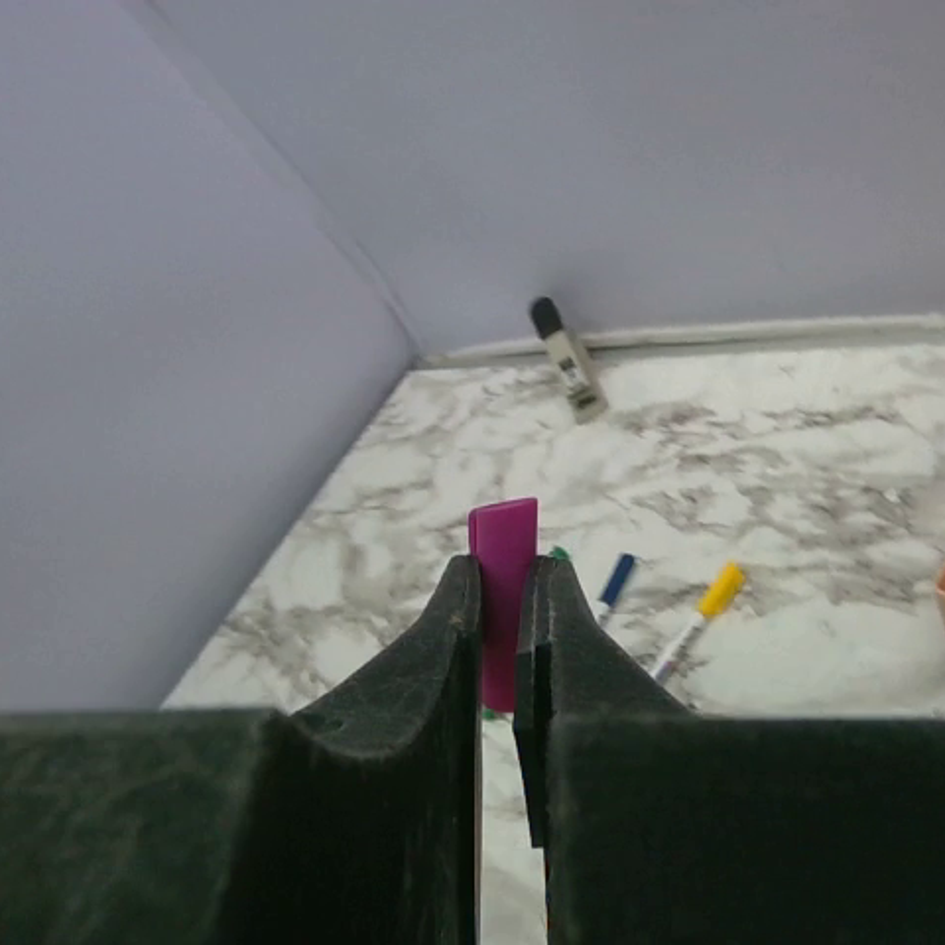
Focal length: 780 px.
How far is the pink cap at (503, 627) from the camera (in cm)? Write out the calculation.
Real size ~ 3.6 cm
Edges: (503, 503), (503, 711)
Apparent size = 711 - 503 = 208 px
Depth = focal length * real size / apparent size = 780 * 3.6 / 208 = 13.5 cm
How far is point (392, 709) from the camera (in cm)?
7.7
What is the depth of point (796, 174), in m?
0.56
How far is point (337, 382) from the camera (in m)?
0.90
